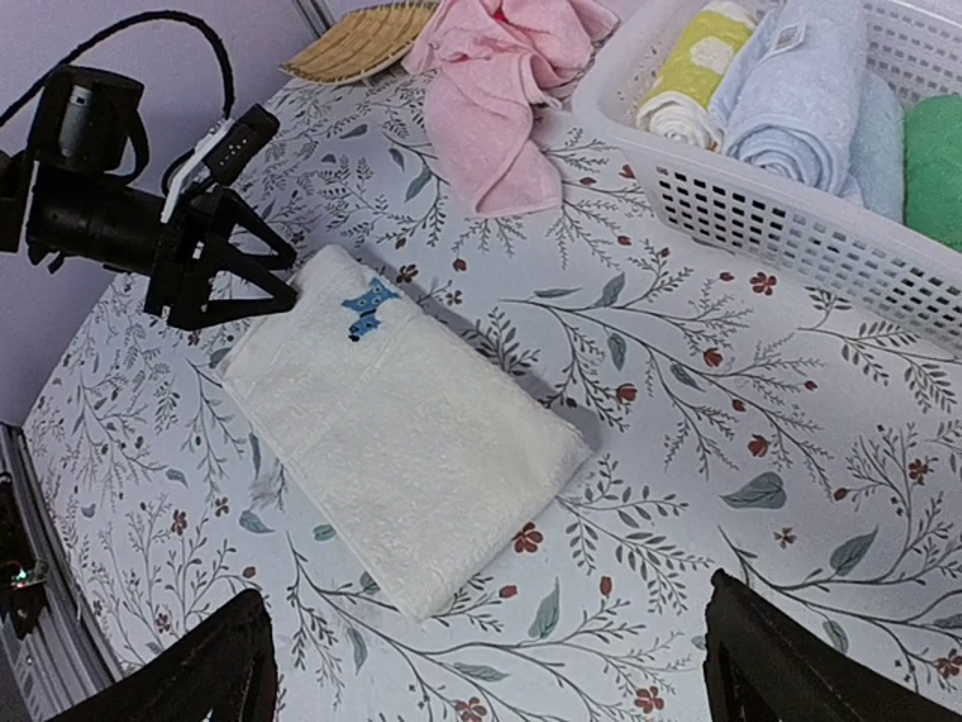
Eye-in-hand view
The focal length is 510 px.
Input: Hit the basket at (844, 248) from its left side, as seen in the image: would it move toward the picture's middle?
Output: no
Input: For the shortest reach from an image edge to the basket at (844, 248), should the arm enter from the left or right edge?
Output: right
